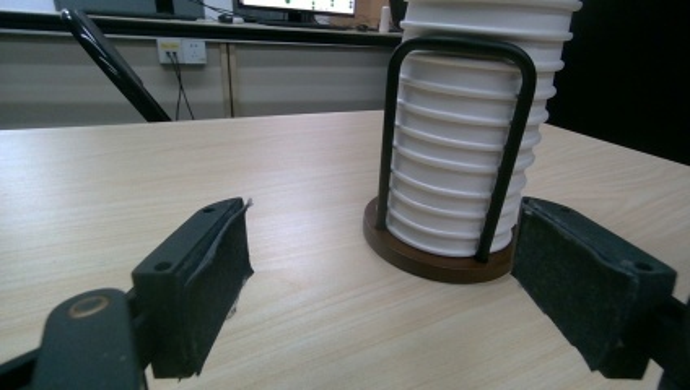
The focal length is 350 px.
- deeper of point <147, 69> and point <484, 119>: point <147, 69>
- point <266, 293> camera depth (mm): 189
- depth at point <528, 330> (mm): 177
- measured depth of point <217, 281> (mm): 78
- Euclidean distance point <477, 320> to point <484, 119> (mm): 102
- point <477, 320> observed depth (mm): 181
